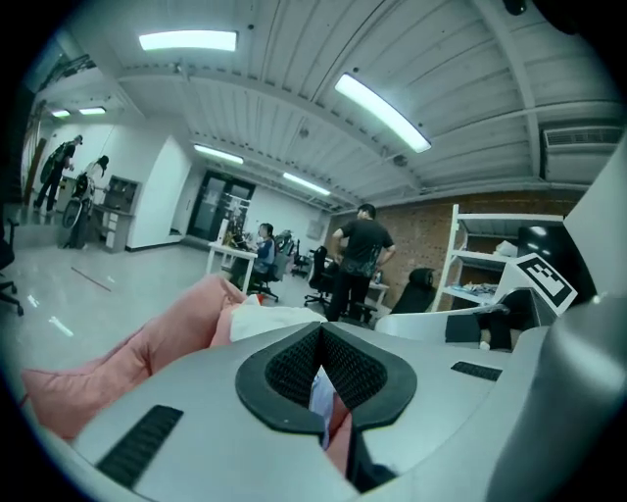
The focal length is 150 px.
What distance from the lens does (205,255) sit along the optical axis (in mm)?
3651

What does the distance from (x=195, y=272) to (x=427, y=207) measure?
15.267 feet

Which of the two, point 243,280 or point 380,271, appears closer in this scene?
point 243,280

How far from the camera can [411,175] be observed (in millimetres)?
2325

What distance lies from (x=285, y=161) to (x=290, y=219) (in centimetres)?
210.2

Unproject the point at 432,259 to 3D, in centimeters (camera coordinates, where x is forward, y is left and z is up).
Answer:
(209.1, -189.1, -16.1)

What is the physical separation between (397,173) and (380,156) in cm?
47.2

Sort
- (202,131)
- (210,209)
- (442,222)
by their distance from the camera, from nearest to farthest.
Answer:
(442,222) < (202,131) < (210,209)

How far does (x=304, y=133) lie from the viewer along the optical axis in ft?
7.191

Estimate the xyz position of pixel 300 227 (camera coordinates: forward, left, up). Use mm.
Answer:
(5154, 617, 763)

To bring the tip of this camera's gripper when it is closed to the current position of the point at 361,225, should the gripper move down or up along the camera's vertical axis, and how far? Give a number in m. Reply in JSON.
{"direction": "up", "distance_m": 0.354}

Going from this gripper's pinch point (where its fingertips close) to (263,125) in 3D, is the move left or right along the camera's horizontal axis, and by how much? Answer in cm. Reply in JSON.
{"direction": "left", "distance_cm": 99.1}

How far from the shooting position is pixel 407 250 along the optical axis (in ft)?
8.459

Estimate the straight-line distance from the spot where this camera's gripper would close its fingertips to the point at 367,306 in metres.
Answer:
1.547

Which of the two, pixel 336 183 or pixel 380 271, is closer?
pixel 380 271

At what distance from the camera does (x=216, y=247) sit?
154.4 centimetres

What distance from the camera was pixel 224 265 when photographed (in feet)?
8.134

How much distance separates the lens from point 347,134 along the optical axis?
69.23 inches

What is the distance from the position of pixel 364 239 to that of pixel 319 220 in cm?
372.4

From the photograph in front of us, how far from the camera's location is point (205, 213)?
433.8 cm

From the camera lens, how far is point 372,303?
2845mm

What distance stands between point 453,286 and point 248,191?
581.7cm

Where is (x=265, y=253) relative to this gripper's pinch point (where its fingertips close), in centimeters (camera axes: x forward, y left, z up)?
(202.9, 78.0, -0.4)

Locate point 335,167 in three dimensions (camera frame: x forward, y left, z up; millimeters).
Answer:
(3045, -394, 1839)

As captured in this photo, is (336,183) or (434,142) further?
(336,183)

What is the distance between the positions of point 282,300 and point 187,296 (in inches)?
95.95

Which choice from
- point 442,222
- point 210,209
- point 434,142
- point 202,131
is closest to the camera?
point 434,142
